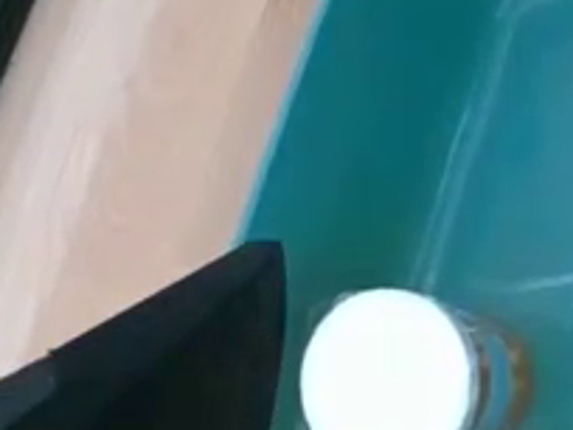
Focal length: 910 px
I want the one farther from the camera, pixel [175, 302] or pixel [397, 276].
pixel [397, 276]
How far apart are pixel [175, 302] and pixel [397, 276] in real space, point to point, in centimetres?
around 19.9 cm
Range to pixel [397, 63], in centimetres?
around 26.3 cm
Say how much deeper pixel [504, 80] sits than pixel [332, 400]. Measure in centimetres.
around 6.1 cm
